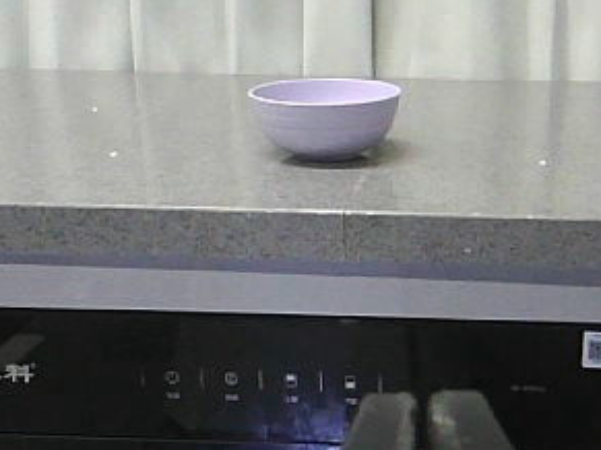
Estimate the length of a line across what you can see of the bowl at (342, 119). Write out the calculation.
Real size ≈ 11.4 cm
Opposite edges: (259, 119), (393, 119)
Apparent size = 393 - 259 = 134 px
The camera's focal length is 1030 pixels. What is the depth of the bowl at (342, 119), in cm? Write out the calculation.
Depth = focal length * real size / apparent size = 1030 * 11.4 / 134 = 87.6 cm
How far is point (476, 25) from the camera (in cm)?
134.8
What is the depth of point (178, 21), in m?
1.38
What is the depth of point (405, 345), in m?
0.80
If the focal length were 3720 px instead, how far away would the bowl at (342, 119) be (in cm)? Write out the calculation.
Depth = focal length * real size / apparent size = 3720 * 11.4 / 134 = 316.5 cm
